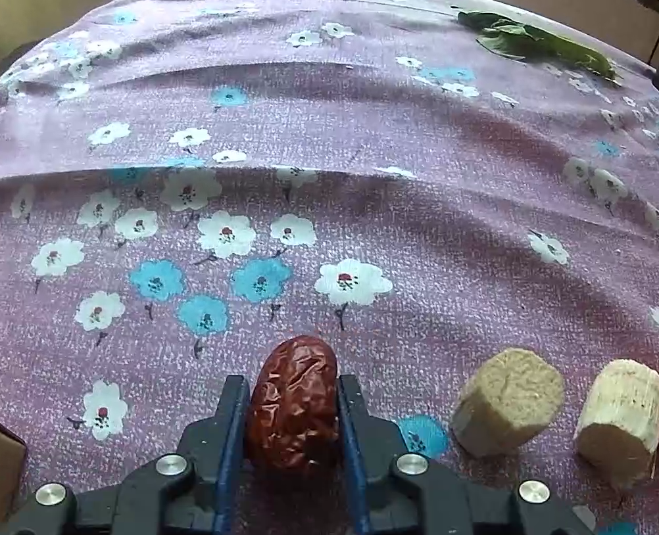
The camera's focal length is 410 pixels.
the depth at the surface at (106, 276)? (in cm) around 14.7 centimetres
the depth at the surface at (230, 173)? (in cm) around 17.1 centimetres
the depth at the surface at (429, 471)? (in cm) around 7.5 centimetres
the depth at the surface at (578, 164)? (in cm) around 20.1 centimetres
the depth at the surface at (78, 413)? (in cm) around 11.3 centimetres
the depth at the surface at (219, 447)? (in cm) around 8.2 centimetres
